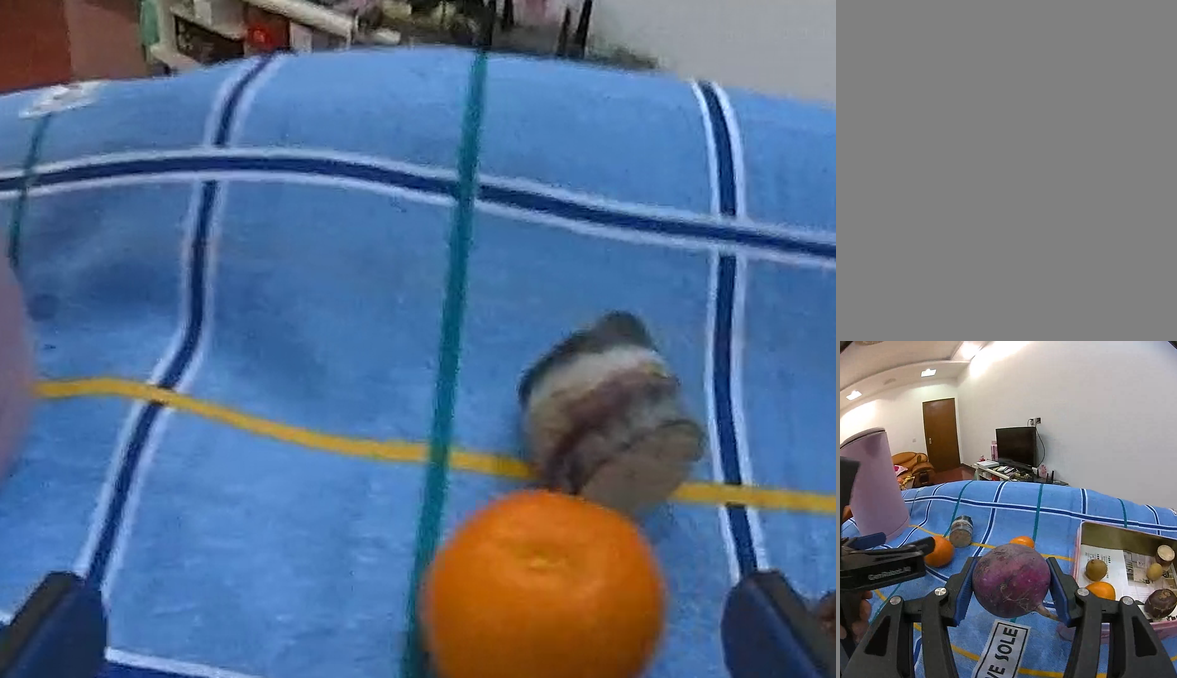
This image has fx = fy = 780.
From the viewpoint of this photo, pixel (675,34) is 54 inches away.
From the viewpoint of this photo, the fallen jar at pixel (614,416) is 7 inches away.
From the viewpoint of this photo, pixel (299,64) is 10 inches away.
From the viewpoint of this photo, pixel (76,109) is 10 inches away.
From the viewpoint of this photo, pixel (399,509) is 7 inches away.
